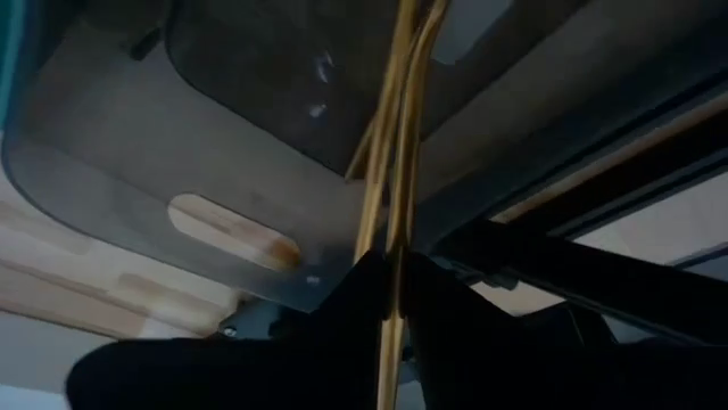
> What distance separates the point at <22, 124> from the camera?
Depth: 18.1 centimeters.
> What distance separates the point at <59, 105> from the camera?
Depth: 17.4 centimeters.
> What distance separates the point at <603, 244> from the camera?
Depth: 26.2 centimeters.
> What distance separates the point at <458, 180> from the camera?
Depth: 21.5 centimeters.
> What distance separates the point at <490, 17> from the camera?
Depth: 15.0 centimeters.
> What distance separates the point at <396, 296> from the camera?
Depth: 10.1 centimeters.
